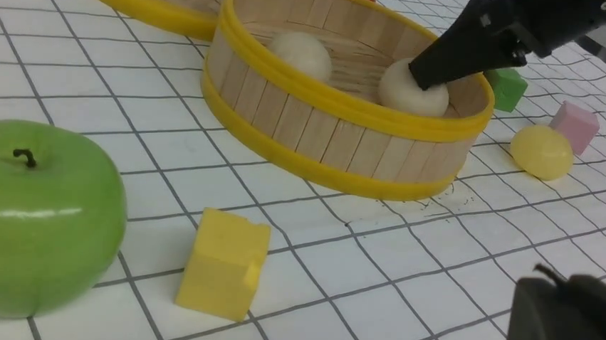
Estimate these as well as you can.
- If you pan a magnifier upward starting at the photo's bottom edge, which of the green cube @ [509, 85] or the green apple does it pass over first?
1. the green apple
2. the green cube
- 1. the green apple
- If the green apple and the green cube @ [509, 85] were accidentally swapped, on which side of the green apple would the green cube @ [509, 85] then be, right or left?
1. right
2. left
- 2. left
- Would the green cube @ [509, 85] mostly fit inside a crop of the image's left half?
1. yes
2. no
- 2. no
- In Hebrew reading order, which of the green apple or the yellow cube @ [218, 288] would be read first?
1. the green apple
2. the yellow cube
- 2. the yellow cube
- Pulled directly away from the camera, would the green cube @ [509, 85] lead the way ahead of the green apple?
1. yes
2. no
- 1. yes
